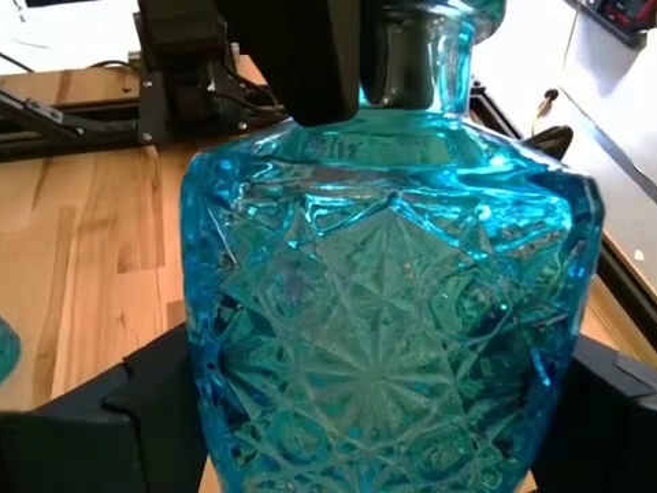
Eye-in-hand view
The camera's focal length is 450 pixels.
1. Tell me the distance between point column 282, row 327 and point column 605, row 449.
A. 2 inches
B. 3 inches
C. 5 inches
D. 1 inch
A.
2. Tell me the distance between point column 327, row 421 and point column 545, row 67.
A. 69 inches
B. 112 inches
B.
3. Tell me the distance between point column 274, row 319 and point column 535, row 21.
A. 224 inches
B. 78 inches
C. 380 inches
D. 133 inches
D.
4. 1 inch: is point column 605, row 449 farther than that from the camera?
A. No
B. Yes
B.
5. Estimate depth: point column 545, row 67.
A. 62 inches
B. 151 inches
C. 40 inches
D. 97 inches
D.
6. distance camera point column 535, row 21
A. 111 inches
B. 51 inches
A.
